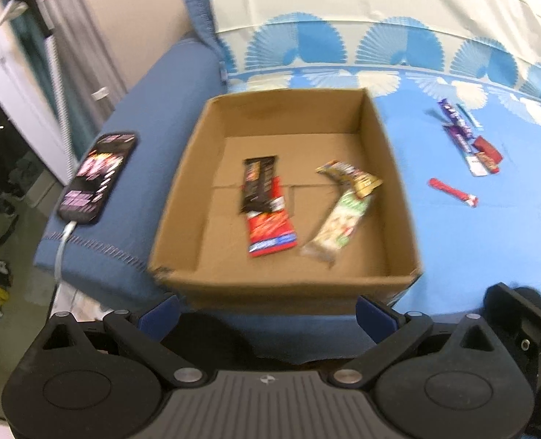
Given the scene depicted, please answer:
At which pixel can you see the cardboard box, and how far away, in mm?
[286, 285], 250 mm

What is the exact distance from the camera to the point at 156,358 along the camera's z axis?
63 millimetres

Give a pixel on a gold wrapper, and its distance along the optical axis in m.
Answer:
(352, 174), 0.382 m

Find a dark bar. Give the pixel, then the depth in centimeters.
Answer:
[257, 185], 42.9 centimeters

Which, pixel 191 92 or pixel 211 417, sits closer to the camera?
pixel 211 417

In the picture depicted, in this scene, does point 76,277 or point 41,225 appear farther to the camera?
point 41,225

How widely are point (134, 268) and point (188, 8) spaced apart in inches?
26.96

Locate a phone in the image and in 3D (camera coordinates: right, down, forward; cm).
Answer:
[98, 178], at (-23.3, -5.8, 31.3)

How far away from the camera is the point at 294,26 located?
578mm

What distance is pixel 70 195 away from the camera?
296mm

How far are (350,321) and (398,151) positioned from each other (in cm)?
35.2

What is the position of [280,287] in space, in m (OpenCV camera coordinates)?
(0.010, 0.065, 0.256)

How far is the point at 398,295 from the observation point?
274 mm

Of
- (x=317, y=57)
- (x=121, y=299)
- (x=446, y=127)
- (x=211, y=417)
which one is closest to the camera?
(x=211, y=417)

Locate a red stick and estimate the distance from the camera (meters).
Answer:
(452, 192), 0.420 meters

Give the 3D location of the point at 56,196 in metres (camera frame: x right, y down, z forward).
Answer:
(-1.036, -0.125, 1.009)

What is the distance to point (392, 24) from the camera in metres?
0.536

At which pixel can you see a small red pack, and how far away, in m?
(487,154), 0.456 m

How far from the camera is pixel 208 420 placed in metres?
0.042

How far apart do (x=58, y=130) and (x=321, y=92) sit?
99.8 cm

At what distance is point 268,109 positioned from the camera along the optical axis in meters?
0.477

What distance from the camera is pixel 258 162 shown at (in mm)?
459

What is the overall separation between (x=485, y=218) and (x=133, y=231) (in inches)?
22.44
